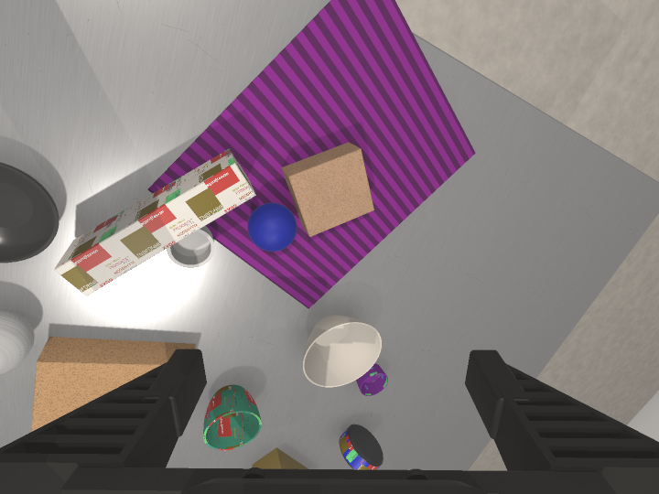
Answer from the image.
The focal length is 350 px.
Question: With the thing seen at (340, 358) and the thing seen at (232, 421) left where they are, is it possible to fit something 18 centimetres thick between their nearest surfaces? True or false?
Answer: false

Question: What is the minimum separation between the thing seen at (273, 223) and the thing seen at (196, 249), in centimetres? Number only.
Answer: 4

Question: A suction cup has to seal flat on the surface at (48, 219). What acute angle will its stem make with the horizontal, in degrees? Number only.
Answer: 55

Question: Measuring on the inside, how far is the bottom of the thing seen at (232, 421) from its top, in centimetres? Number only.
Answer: 6

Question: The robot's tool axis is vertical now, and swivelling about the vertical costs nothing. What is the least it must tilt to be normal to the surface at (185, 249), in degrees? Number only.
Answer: 1

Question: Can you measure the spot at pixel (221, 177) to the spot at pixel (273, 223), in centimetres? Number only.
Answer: 8

